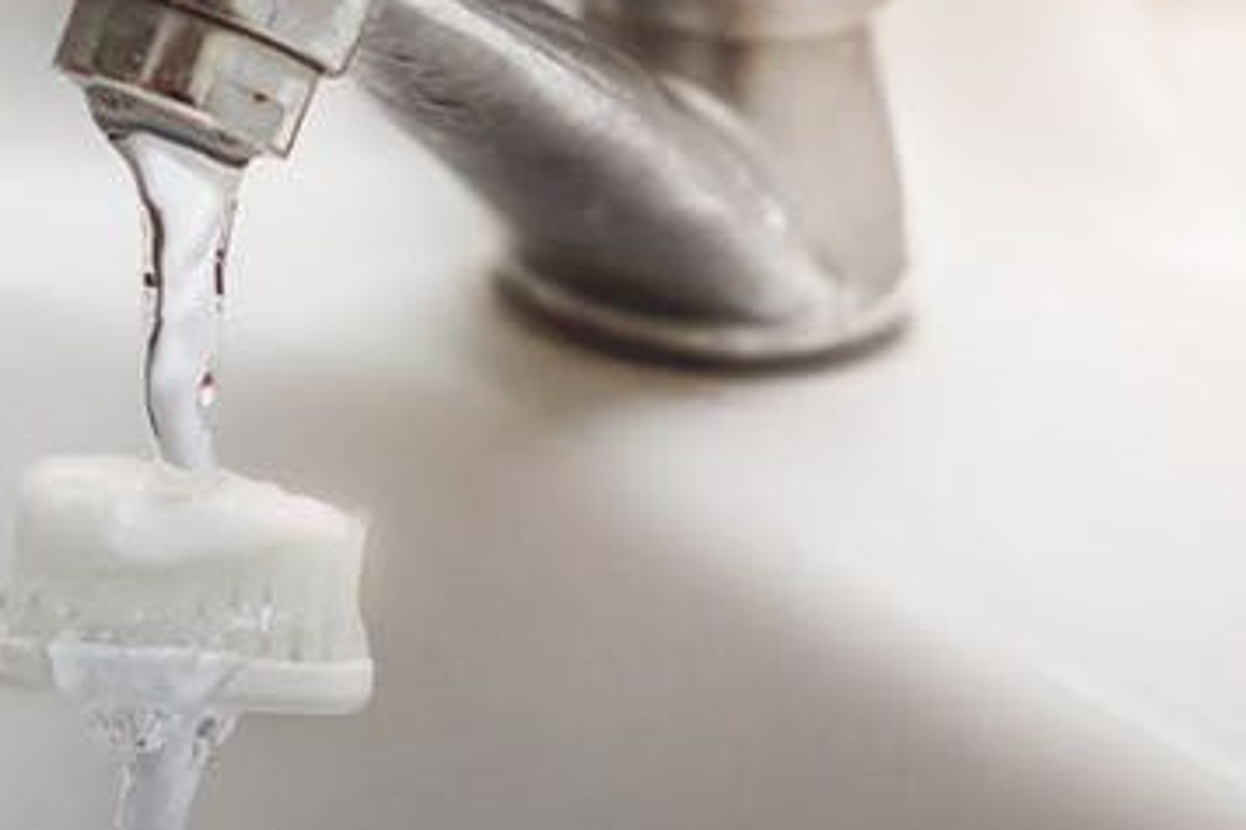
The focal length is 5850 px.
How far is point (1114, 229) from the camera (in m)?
0.69
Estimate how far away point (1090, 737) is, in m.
0.60
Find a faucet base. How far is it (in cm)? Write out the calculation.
Location: (705, 330)
Opposite edges: (505, 299), (901, 330)
Size in the image = √((901 − 505)² + (330 − 299)²) = 397 px
Actual size ≈ 4.4 cm
Depth = focal length × actual size / size in the image = 5850 × 4.4 / 397 = 64.8 cm
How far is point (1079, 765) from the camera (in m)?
0.60
